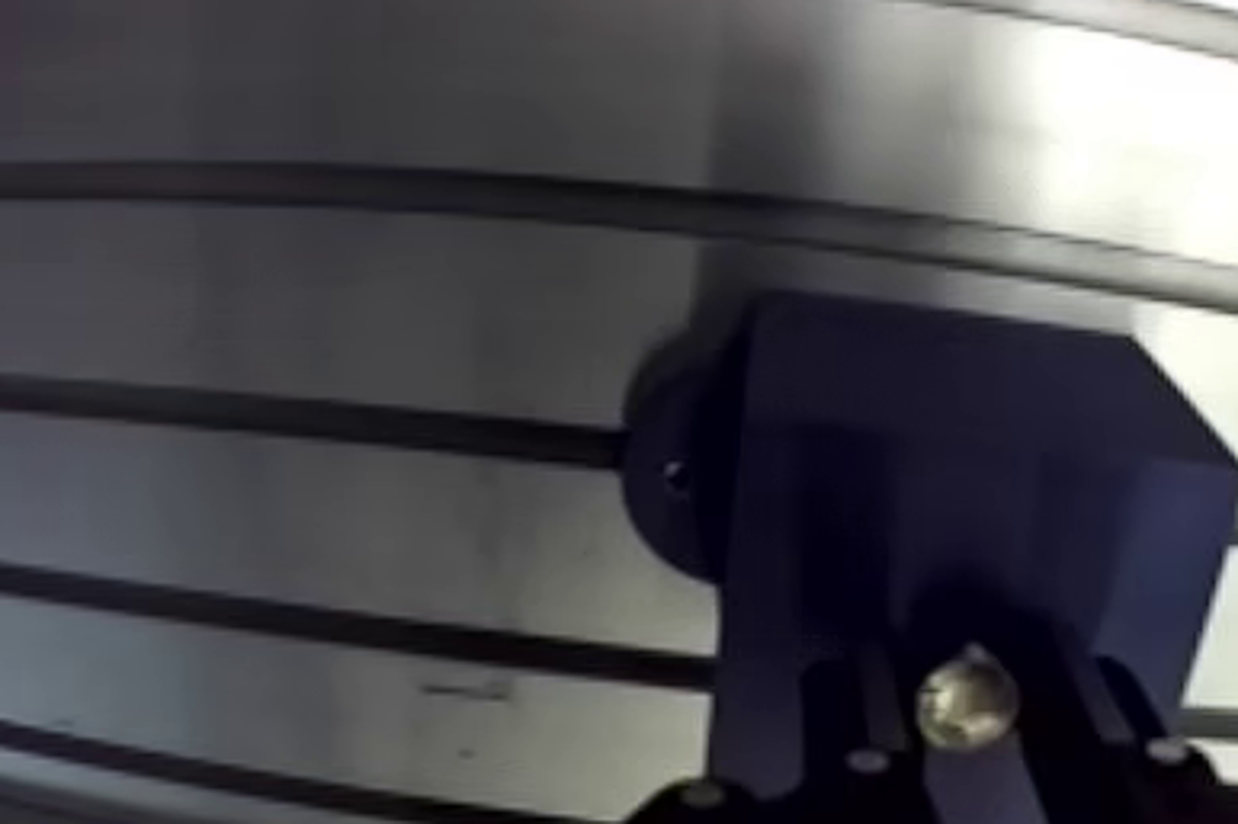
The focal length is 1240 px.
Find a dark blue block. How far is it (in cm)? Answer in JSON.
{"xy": [983, 460], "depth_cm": 16.9}
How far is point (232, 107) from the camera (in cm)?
21.5
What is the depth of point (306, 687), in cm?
27.5
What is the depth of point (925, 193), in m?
0.220
